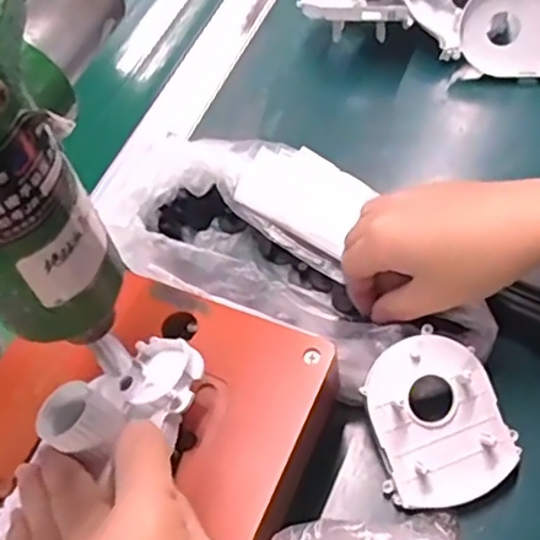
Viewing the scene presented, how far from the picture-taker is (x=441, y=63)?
514mm

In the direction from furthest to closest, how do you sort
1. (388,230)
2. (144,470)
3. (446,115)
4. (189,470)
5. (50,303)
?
(446,115) > (388,230) > (189,470) > (144,470) > (50,303)

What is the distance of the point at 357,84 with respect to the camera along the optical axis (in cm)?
51.2

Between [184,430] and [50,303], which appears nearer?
[50,303]

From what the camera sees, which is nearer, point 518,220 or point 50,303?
point 50,303

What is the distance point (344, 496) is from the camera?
1.179 ft

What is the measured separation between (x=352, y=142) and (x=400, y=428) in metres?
0.221

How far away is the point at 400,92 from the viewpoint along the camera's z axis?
1.661 feet

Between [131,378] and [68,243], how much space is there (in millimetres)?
126

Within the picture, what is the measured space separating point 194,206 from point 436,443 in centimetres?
22.3

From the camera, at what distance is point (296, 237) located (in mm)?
419

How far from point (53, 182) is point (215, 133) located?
1.159 ft

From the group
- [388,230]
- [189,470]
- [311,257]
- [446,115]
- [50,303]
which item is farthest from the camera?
[446,115]

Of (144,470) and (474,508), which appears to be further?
(474,508)

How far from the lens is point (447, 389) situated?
356 millimetres

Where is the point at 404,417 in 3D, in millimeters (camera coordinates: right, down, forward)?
(68, 75, 348)

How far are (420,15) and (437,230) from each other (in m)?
0.247

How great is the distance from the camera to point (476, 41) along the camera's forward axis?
49.6cm

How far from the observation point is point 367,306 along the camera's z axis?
1.291ft

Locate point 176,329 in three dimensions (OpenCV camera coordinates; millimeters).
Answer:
(-46, 29, 347)

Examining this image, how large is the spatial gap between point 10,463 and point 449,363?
8.40 inches

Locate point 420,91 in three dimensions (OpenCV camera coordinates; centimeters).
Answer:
(11.0, -13.1, 50.4)

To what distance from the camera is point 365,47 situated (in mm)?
519
